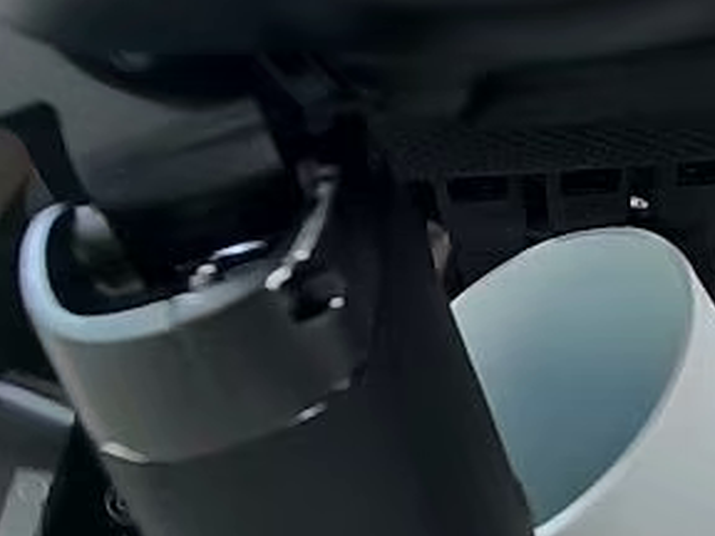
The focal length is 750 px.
Question: Checking: how far is pixel (497, 500) from my camera right now?
Answer: 7.2 cm

Question: Looking at this photo, would you say pixel (497, 455) is nearer to the camera than pixel (634, 13)? (yes/no)
Answer: no

Question: Say the depth of pixel (137, 281).
Answer: 6.6 cm

Question: Quick one: depth of pixel (535, 117)?
Answer: 6.4 cm

